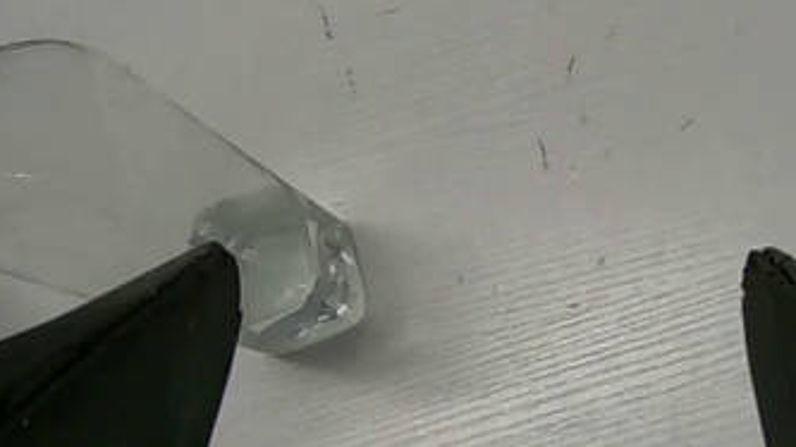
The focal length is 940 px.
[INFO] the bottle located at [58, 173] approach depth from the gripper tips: 0.070 m
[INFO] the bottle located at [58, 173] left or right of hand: left
